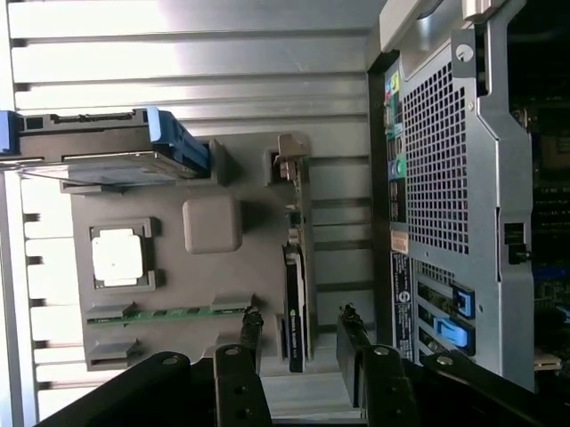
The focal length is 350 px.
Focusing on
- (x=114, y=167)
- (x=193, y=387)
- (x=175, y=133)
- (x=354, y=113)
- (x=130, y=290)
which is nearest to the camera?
(x=193, y=387)

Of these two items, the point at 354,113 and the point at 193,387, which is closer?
the point at 193,387

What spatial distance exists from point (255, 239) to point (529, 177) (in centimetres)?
22.0

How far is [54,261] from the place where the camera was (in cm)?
32.6

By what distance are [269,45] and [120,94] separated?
5.72 inches

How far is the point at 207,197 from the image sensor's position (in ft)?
0.606

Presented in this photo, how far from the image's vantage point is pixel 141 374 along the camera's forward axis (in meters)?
0.090

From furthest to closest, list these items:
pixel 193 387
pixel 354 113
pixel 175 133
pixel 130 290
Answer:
pixel 354 113, pixel 130 290, pixel 175 133, pixel 193 387

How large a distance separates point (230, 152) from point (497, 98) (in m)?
0.214

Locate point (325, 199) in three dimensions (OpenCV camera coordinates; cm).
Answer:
(3.9, -1.7, 33.2)

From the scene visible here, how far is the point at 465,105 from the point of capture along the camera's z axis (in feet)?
0.611

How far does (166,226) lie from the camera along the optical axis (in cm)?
32.0

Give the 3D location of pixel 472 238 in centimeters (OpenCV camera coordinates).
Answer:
(10.1, 1.1, 18.6)

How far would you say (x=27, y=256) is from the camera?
0.326m

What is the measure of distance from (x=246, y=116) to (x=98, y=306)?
21.9cm

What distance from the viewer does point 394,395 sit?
0.080 meters

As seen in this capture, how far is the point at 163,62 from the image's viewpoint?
1.058 ft

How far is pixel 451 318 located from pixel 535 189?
187mm

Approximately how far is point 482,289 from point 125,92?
0.327 metres

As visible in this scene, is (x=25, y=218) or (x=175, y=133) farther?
(x=25, y=218)

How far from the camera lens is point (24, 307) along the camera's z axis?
0.327 meters

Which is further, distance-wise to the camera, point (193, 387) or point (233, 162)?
point (233, 162)

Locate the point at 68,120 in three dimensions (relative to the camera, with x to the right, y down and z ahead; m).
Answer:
(-0.105, -0.047, 0.169)
